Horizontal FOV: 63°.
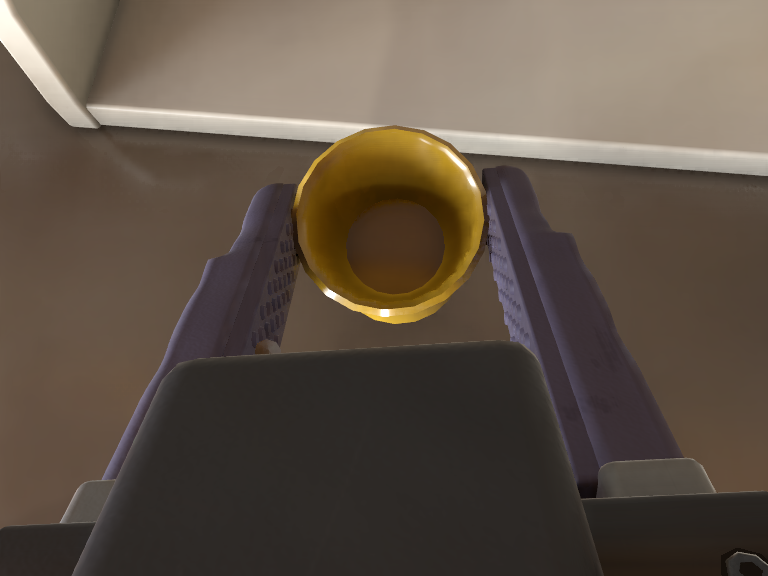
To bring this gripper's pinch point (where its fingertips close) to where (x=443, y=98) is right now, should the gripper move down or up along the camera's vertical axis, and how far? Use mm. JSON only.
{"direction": "up", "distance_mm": 49}

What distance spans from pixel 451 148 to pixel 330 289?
0.045 meters

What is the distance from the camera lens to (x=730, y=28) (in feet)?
0.780

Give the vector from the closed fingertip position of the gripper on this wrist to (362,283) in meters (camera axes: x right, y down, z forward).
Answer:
(-0.008, 0.021, 0.007)

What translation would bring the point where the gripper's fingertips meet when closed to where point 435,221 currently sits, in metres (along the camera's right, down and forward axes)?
(0.013, 0.004, 0.009)

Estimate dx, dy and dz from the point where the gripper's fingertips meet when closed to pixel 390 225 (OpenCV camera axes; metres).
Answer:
(0.000, 0.005, 0.010)

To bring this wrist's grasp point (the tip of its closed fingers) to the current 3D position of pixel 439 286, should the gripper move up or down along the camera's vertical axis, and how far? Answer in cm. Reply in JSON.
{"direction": "down", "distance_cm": 2.2}

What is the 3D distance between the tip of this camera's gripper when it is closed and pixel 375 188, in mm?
9

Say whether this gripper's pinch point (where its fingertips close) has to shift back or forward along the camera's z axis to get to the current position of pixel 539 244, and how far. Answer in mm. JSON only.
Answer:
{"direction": "back", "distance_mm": 43}

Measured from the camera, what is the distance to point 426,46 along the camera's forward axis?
246 millimetres

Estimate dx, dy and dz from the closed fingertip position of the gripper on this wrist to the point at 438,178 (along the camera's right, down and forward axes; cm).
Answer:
(1.2, -0.6, -0.5)

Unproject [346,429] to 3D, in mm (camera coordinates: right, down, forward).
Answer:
(-3, 10, 44)

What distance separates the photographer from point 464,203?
0.514 ft

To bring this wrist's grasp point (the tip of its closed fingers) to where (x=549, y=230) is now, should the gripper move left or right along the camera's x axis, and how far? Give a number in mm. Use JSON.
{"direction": "right", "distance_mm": 32}

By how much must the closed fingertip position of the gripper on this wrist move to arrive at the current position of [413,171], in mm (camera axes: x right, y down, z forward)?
(6, -8, -2)

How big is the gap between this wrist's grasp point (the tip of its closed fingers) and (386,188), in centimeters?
0.9

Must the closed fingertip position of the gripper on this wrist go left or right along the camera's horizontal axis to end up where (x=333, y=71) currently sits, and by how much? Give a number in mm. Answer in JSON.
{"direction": "left", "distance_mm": 22}

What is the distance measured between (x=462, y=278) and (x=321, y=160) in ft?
0.148

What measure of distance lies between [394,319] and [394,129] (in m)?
0.057

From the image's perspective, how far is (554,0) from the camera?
0.814 feet
